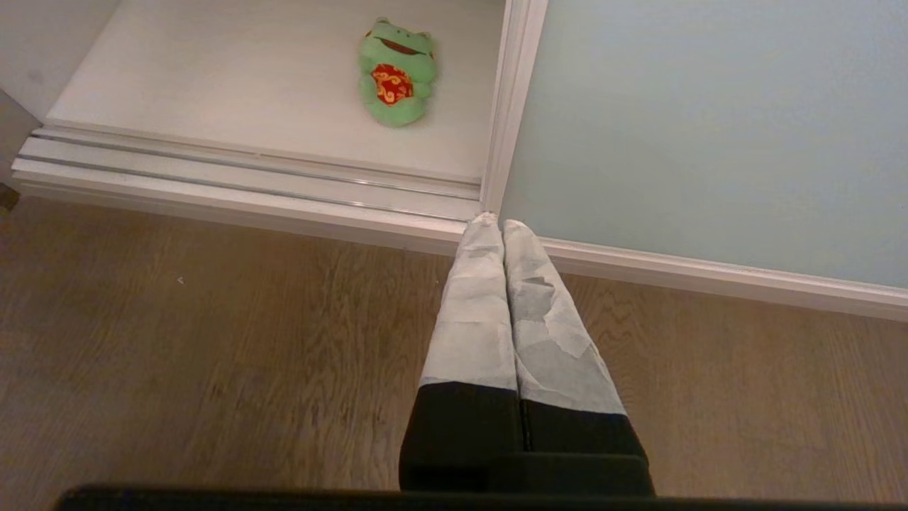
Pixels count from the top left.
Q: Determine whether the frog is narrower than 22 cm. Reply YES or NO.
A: YES.
